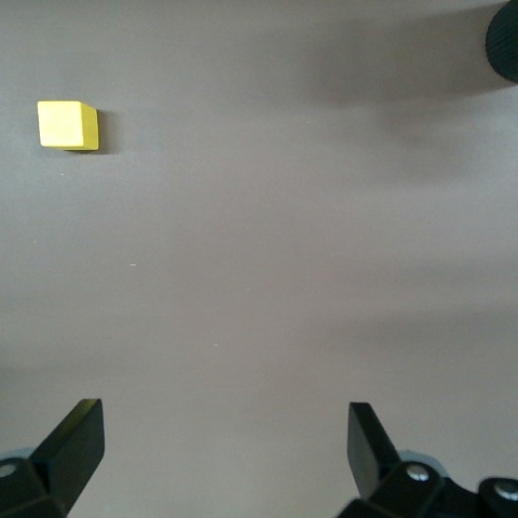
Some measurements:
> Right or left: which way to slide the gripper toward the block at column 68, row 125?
Left
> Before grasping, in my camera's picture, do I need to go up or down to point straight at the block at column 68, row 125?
Up
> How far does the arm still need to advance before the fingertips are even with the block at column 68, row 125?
33 centimetres
